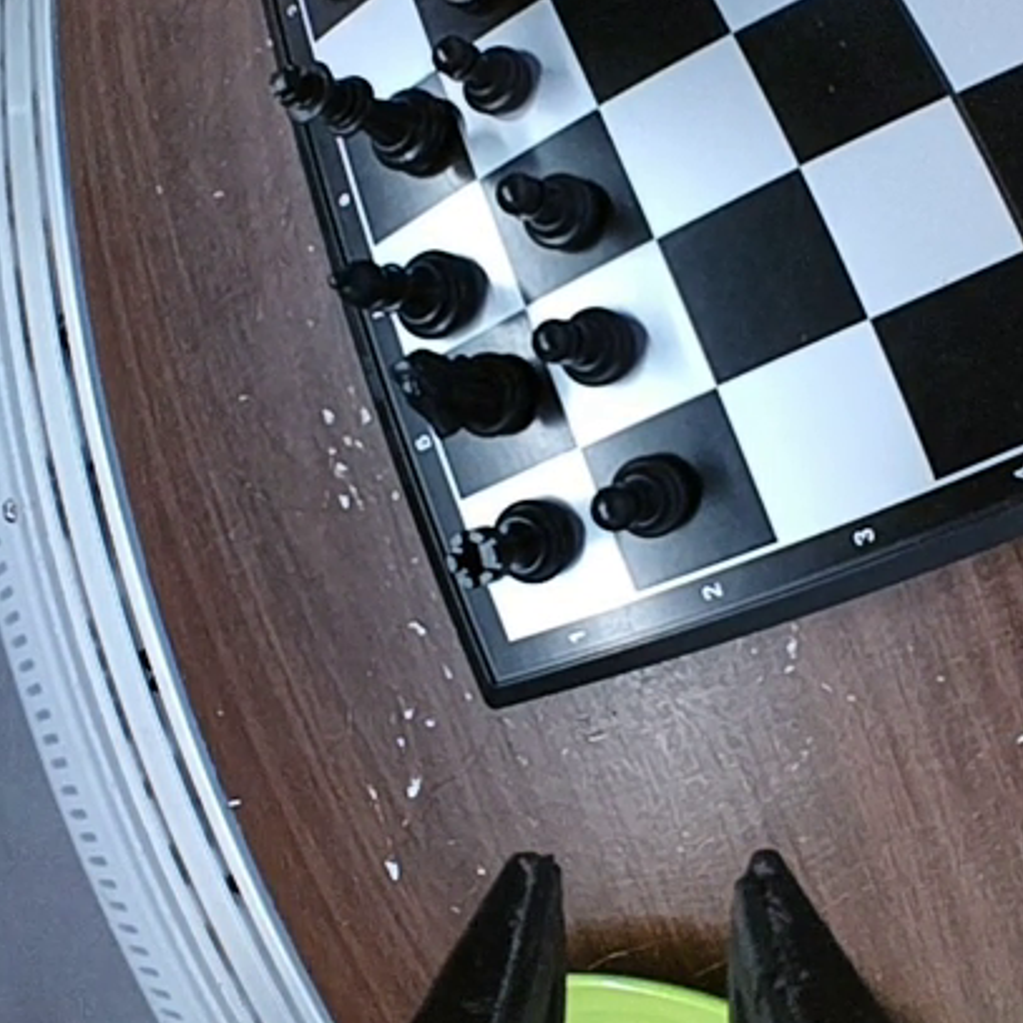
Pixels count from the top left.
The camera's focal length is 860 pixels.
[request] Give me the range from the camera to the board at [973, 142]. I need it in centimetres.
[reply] 14.0
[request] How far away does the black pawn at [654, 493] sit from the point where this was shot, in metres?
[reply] 0.160
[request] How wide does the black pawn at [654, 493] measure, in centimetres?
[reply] 2.0
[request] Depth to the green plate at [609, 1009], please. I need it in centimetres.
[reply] 18.9
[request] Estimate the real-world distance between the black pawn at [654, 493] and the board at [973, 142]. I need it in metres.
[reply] 0.088
